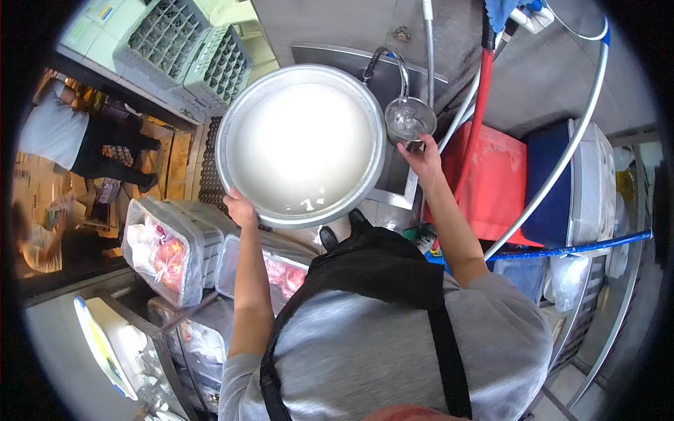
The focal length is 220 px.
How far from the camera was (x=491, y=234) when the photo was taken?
2.342ft

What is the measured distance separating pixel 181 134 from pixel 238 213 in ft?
4.766

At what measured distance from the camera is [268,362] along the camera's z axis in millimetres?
190

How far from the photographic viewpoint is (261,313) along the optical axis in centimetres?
31.3

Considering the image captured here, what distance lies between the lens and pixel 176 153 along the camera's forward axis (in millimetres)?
1271

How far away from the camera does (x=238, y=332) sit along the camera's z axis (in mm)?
275

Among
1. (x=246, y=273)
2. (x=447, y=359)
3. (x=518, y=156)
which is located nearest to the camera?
(x=447, y=359)

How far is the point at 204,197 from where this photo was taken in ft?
4.073

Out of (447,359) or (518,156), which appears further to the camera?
(518,156)

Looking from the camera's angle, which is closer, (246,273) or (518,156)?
(246,273)

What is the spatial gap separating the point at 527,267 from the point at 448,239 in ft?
2.488

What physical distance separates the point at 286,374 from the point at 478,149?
920 millimetres

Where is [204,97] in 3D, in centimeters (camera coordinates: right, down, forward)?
(-81.2, -70.3, 94.5)

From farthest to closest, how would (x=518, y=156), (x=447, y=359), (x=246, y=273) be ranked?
(x=518, y=156)
(x=246, y=273)
(x=447, y=359)

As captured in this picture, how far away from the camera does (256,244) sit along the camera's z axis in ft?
1.413

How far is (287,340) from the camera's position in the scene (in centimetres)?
20.8

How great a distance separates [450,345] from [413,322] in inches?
1.83

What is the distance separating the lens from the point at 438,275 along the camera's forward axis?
0.733 ft

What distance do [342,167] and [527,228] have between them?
82.6 cm

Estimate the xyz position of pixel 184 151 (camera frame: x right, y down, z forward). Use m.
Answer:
(-1.197, -0.491, 1.273)

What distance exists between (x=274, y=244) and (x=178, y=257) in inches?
19.77

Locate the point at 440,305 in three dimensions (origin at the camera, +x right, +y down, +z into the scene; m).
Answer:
(0.098, 0.088, 0.183)
